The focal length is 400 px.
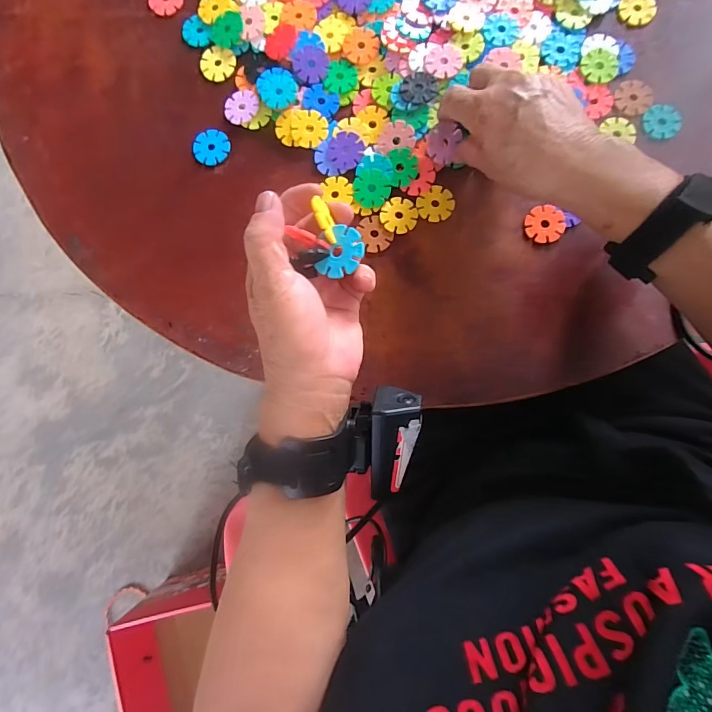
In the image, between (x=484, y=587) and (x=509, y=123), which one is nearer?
(x=484, y=587)

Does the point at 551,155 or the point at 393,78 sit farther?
the point at 393,78

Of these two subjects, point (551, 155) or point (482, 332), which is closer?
point (551, 155)

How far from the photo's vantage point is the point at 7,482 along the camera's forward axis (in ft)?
2.821

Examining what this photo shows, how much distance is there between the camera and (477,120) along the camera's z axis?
271mm

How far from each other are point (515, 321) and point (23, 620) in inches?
44.21

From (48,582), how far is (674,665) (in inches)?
42.79

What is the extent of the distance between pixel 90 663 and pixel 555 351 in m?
1.057

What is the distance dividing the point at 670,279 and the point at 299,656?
1.002 feet

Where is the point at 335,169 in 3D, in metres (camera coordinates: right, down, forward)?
(-0.018, -0.162, 0.346)

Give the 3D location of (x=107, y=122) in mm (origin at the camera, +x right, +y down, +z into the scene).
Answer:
(-225, -211, 361)

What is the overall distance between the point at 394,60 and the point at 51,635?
116.9 centimetres

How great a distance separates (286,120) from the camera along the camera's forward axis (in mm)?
348

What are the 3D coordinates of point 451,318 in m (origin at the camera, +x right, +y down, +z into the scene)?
(0.079, -0.031, 0.330)

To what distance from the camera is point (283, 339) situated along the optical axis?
8.51 inches

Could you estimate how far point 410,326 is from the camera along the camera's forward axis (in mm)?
332

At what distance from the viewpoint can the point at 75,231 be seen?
1.154 feet

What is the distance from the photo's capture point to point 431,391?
0.321 meters

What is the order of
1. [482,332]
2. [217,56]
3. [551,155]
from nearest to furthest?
[551,155] → [482,332] → [217,56]

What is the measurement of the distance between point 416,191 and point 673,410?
0.287 meters

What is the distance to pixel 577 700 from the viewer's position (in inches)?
6.18

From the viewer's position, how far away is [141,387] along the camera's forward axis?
0.878 m

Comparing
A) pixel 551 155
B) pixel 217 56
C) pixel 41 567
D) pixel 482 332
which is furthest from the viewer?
pixel 41 567
